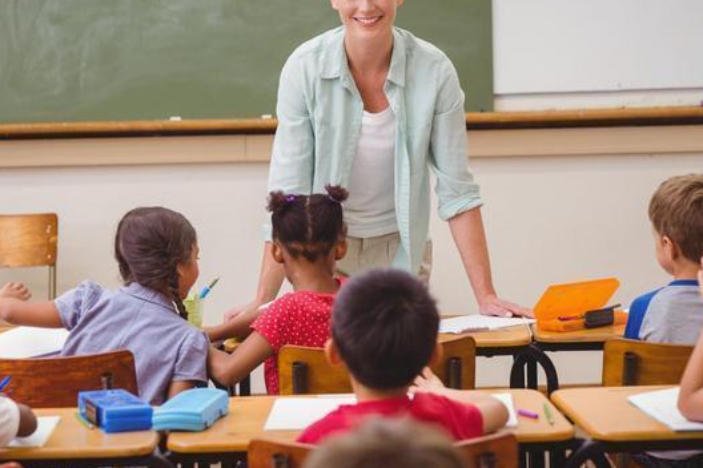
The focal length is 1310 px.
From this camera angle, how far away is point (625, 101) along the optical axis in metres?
5.51

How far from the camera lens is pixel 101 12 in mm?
5428

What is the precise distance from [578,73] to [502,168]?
0.50 meters

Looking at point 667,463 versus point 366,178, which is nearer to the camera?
point 667,463

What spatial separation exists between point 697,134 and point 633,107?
291 mm

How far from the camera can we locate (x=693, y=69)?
5.48 m

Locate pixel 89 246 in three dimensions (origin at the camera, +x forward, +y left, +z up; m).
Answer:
(5.58, 1.12, -0.05)

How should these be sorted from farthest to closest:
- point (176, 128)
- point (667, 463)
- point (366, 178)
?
point (176, 128) → point (366, 178) → point (667, 463)

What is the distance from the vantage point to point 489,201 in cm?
558

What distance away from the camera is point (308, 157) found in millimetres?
3865

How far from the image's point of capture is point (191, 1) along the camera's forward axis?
17.8 feet

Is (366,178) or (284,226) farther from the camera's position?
(366,178)

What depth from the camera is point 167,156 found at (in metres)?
5.50

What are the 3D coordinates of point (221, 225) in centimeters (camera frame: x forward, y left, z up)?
(557, 56, 4)

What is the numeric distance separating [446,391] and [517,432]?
0.59 feet

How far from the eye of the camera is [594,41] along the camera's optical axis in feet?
18.0

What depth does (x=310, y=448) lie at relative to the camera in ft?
6.67

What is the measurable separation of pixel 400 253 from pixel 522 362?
0.53 meters

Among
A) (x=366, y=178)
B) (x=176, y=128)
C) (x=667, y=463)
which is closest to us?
(x=667, y=463)

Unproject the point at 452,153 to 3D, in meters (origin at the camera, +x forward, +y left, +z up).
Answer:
(3.89, -0.30, 0.24)

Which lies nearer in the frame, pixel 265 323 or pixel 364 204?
pixel 265 323

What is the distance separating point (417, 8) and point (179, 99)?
3.47 ft

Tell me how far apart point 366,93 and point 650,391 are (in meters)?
1.51
